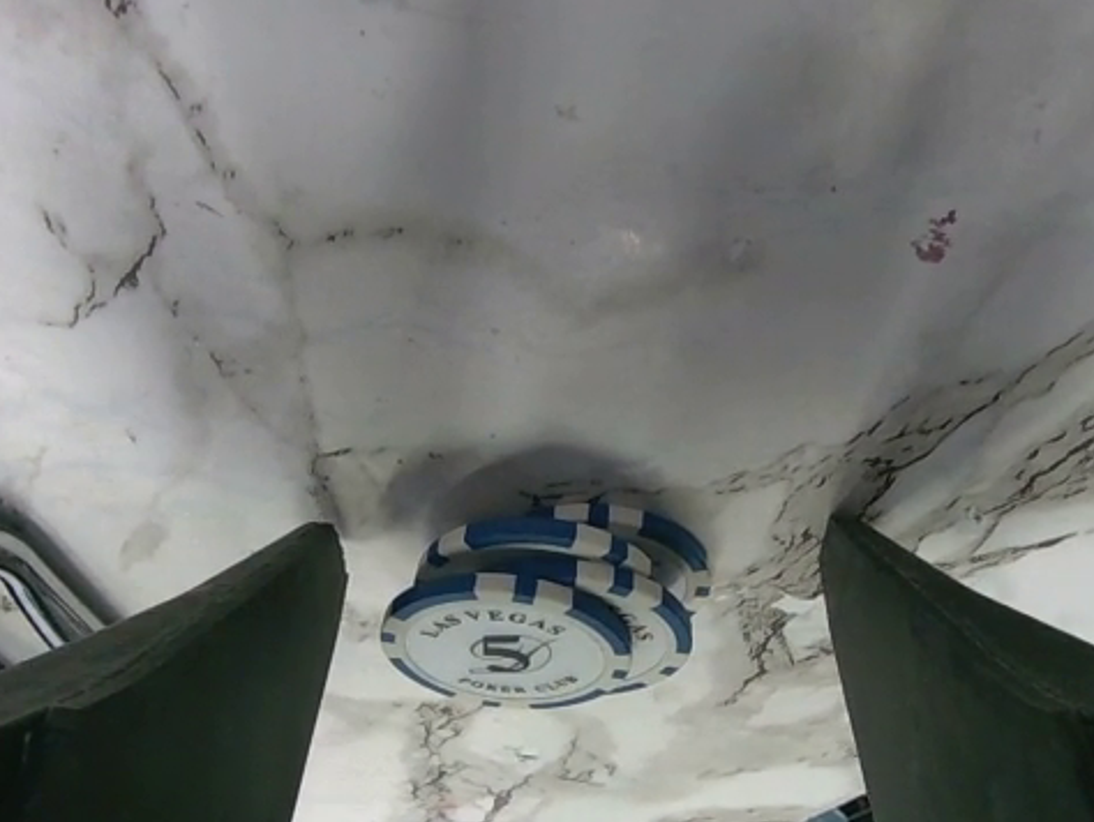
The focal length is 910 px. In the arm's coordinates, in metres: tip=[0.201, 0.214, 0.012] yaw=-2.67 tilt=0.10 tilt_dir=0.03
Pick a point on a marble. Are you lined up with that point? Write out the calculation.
Marble: at (395, 202)
Where the gripper would land: (583, 544)
Offset right in the image ≈ -0.019 m
Offset up in the image ≈ 0.064 m
Image right, in the arm's axes = (cos(yaw), sin(yaw)) = (cos(-2.67), sin(-2.67)) = (-0.891, -0.454)
Image up, in the arm's axes = (-sin(yaw), cos(yaw)) = (0.454, -0.891)
Move = offset right × image right + offset up × image up = -0.019 × (-0.891, -0.454) + 0.064 × (0.454, -0.891) = (0.046, -0.048) m
Goal = tip + move = (0.201, 0.214) + (0.046, -0.048) = (0.247, 0.166) m
Distance to move = √(0.046² + (-0.048)²) = 0.066 m
Lined up (within 0.02 m)? 0.066 ≥ 0.02, so no
